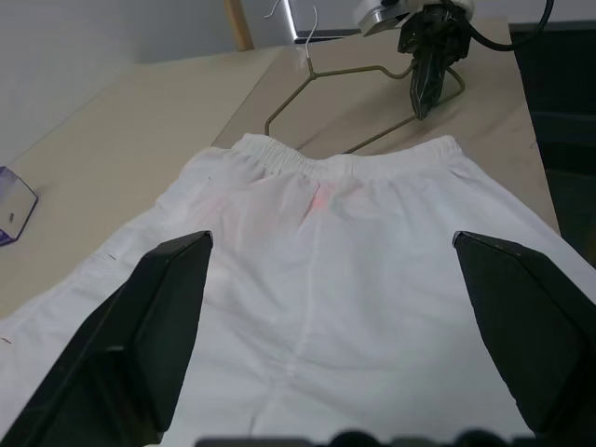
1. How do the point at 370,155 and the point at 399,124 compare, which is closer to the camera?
The point at 370,155
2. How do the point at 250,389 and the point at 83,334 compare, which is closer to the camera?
The point at 83,334
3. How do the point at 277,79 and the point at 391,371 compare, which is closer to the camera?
The point at 391,371
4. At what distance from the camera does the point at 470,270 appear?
9.5 centimeters
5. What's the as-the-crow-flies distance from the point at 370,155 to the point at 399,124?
9.3 centimeters
